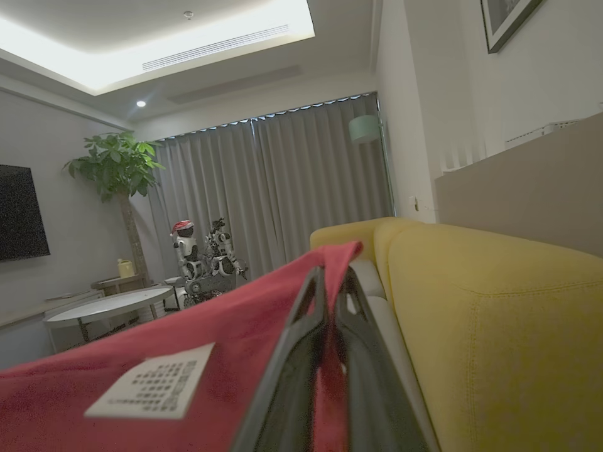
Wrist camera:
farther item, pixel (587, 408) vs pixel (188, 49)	Pixel (188, 49).
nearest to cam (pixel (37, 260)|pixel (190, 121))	Pixel (37, 260).
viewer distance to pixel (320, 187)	3.79 m.
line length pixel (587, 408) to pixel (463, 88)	1.66 m.
